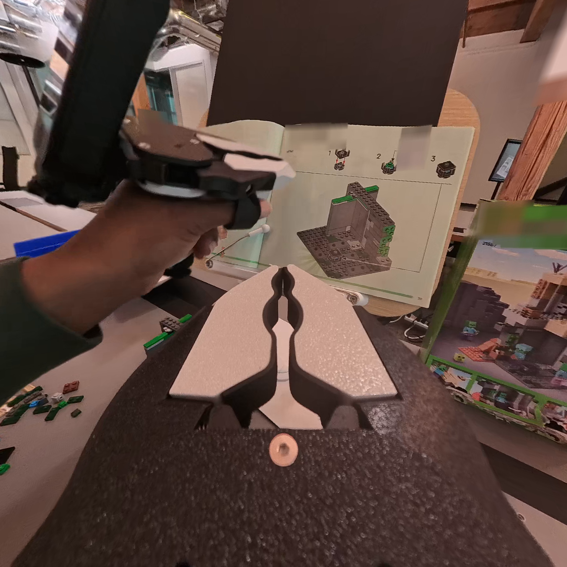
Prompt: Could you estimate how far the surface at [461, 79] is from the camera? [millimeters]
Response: ~4342 millimeters

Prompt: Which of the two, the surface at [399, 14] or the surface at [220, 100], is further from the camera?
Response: the surface at [220, 100]

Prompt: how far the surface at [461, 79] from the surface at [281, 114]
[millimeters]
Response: ~6277 millimeters

